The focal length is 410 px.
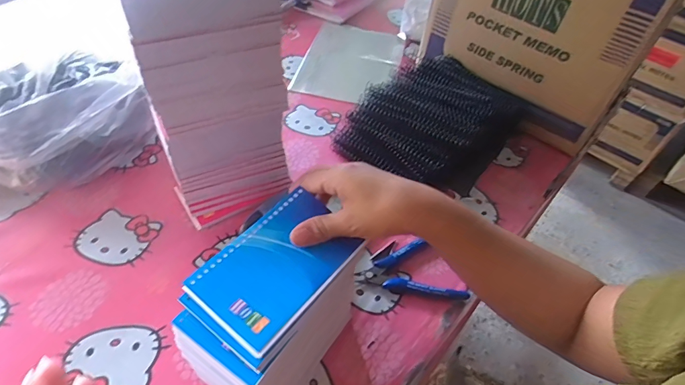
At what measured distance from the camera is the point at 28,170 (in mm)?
453

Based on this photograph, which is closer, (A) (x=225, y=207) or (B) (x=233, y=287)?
(B) (x=233, y=287)

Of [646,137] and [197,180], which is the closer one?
[197,180]

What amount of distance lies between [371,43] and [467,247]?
59.9cm

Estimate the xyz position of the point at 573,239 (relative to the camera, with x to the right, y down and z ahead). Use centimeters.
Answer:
(89.6, 18.4, 160.2)

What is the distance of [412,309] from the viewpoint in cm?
44.3

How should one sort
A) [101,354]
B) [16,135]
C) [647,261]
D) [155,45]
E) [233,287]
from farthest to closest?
1. [647,261]
2. [16,135]
3. [101,354]
4. [155,45]
5. [233,287]

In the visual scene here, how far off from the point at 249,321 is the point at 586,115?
556mm

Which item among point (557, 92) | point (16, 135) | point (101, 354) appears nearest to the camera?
point (101, 354)

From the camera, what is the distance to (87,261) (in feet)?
1.481

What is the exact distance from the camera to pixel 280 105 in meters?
0.456

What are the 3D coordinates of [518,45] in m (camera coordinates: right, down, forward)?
(0.255, -0.213, 0.598)

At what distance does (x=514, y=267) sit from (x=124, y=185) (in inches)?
18.40

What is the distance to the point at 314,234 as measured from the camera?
1.111ft

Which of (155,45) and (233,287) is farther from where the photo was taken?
(155,45)

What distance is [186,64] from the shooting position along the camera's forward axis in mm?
380

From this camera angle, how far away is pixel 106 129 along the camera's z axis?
1.635 ft

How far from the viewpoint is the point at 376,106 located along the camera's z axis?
1.957 ft

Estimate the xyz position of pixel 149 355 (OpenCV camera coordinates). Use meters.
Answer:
(-0.183, 0.154, 0.391)

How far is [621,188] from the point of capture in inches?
71.63

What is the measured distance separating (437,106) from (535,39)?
0.163 meters

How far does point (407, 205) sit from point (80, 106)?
41.0cm
